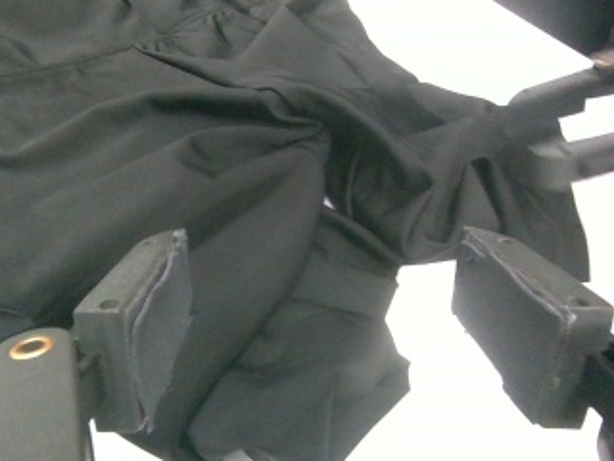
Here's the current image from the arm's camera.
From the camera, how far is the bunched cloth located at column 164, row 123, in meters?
That's 0.186 meters.

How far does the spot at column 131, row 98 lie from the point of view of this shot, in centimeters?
It's 18.6 centimeters away.

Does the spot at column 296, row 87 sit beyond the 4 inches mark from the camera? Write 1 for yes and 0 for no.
1

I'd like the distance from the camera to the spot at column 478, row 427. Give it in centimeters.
Somewhere near 17.0 centimeters.

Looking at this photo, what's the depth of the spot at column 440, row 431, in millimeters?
I'd say 164 millimeters.

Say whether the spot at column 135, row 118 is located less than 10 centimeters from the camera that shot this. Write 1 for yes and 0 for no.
0

